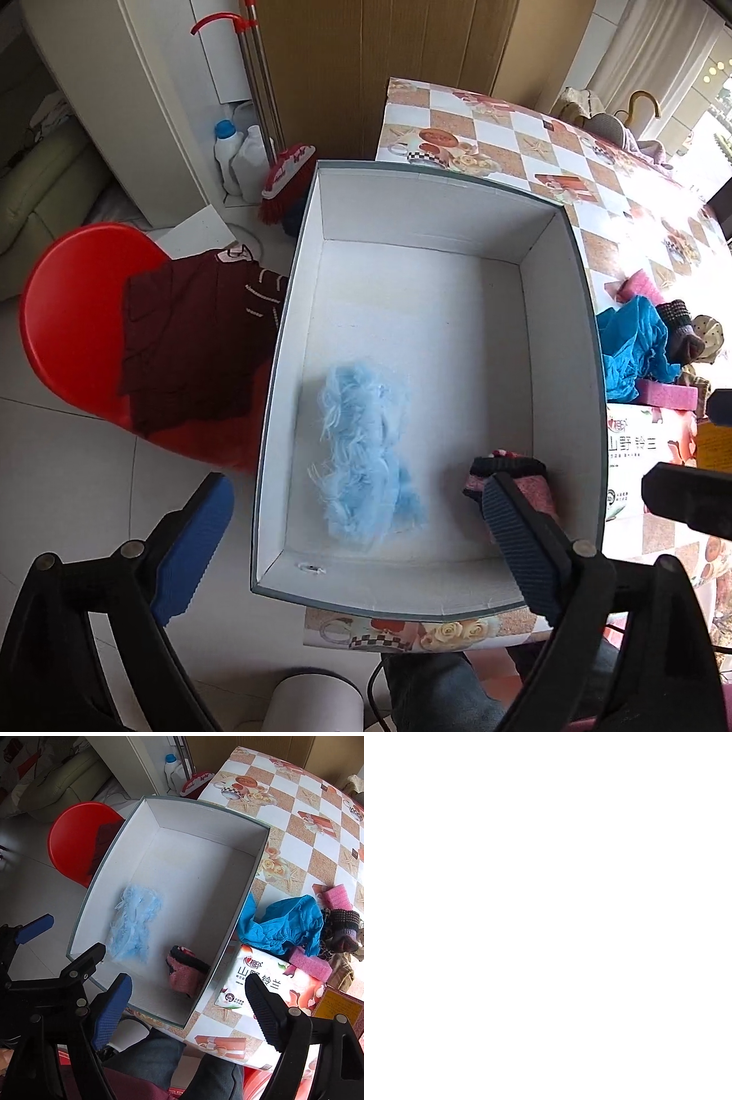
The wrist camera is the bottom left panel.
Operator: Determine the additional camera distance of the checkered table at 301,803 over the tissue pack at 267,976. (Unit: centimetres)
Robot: 7.2 cm
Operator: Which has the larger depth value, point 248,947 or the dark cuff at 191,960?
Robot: the dark cuff at 191,960
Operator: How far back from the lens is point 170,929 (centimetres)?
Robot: 30.0 cm
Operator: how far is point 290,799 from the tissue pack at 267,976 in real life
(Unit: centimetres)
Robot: 38.6 cm
